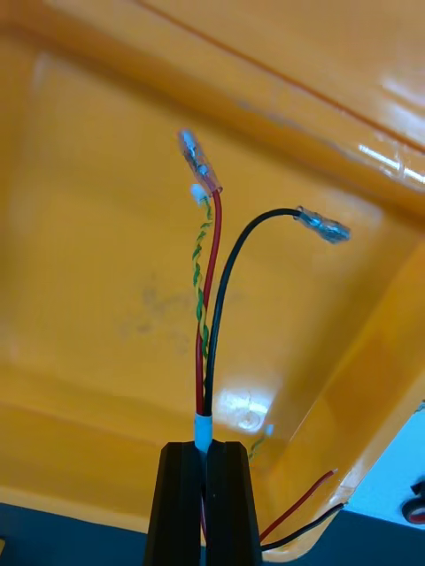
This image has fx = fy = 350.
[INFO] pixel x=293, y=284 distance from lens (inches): 10.3
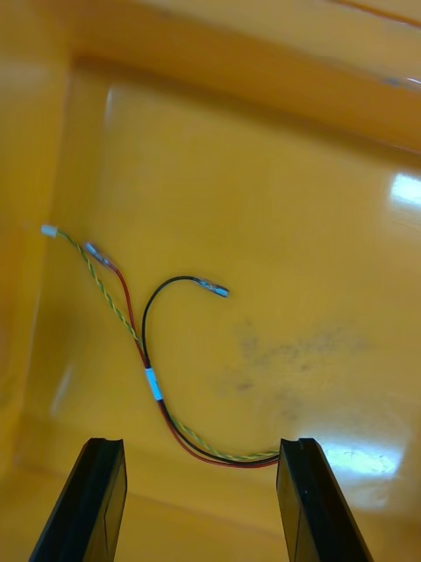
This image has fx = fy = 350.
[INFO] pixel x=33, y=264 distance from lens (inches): 7.8
